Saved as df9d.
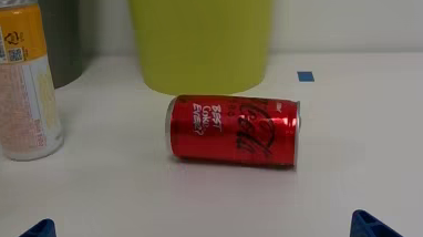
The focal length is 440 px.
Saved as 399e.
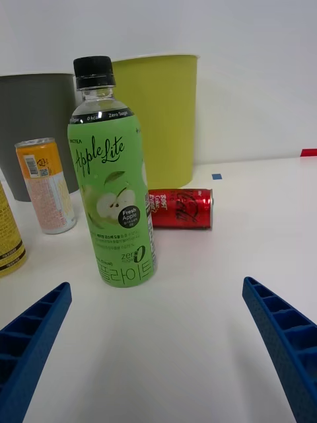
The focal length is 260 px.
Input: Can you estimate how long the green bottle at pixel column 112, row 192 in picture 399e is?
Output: around 20.6 centimetres
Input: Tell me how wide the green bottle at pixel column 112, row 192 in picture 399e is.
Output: around 5.9 centimetres
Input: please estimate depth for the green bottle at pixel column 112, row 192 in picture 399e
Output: around 21.9 centimetres
